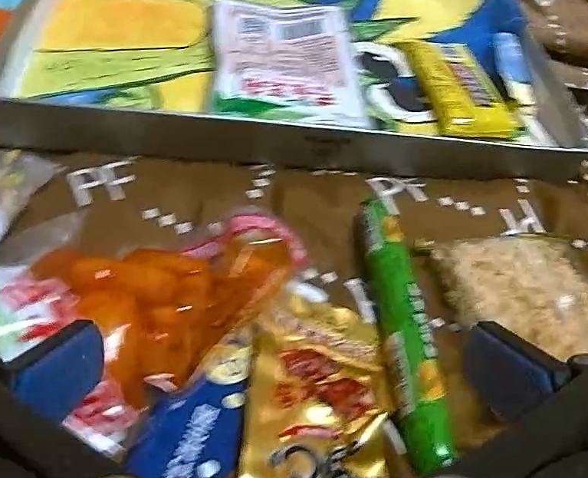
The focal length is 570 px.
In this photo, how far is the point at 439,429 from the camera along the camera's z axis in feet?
0.640

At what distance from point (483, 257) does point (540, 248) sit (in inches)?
1.40

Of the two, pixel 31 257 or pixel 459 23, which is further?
pixel 459 23

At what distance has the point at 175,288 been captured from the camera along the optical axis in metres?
0.191

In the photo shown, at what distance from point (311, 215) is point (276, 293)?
0.065 m

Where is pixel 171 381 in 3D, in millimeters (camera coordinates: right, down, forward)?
(-40, 48, 182)

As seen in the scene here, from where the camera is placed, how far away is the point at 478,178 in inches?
12.20

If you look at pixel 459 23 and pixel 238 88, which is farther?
pixel 459 23

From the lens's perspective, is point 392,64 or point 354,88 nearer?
point 354,88

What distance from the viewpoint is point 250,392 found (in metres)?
0.188

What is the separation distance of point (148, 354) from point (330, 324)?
79mm

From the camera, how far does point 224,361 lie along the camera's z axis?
7.77 inches

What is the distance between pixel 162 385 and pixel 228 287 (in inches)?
1.82

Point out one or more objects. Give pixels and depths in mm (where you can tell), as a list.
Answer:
- gold packet (318, 400): 193 mm
- white packet (287, 61): 352 mm
- green stick (405, 346): 218 mm
- clear-wrapped cereal block (523, 300)
- orange bag (156, 308): 184 mm
- metal tray (279, 146): 285 mm

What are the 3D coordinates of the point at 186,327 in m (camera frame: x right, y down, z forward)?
(-0.036, 0.030, 0.190)

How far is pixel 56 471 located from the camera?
0.065 metres

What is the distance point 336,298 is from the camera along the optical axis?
242 millimetres

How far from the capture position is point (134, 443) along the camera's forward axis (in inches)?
6.60
